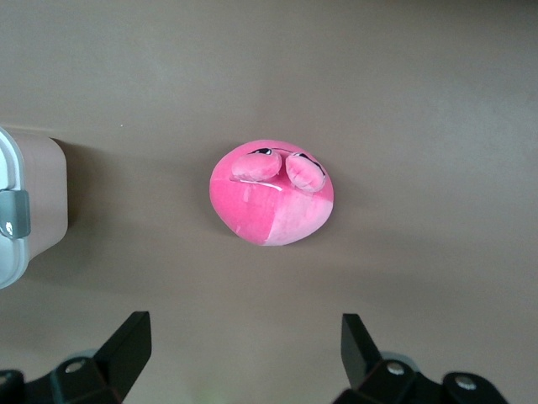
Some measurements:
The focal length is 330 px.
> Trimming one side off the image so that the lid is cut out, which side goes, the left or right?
left
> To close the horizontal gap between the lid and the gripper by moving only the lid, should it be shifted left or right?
right
